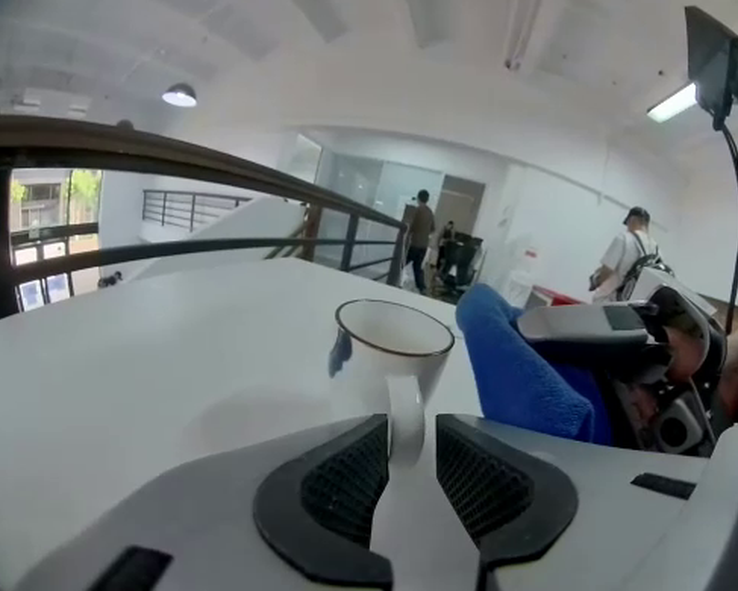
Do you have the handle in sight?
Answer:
yes
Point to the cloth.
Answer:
(x=523, y=373)
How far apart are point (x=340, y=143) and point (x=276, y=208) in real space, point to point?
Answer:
2.50m
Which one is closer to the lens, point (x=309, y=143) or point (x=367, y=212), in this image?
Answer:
point (x=367, y=212)
